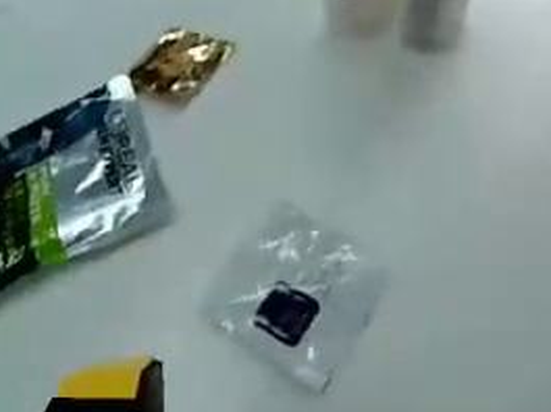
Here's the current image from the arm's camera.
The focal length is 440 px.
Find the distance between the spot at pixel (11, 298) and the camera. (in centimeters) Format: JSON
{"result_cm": 20.0}

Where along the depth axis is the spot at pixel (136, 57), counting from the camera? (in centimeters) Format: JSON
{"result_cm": 28.9}

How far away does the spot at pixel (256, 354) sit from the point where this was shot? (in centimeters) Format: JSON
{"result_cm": 17.4}

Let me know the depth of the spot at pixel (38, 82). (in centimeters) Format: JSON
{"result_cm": 29.2}

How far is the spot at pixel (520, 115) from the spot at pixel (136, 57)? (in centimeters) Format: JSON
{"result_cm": 25.7}

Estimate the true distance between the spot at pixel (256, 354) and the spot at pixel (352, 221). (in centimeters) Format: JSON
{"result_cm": 7.5}

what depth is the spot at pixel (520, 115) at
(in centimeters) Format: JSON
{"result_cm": 22.4}

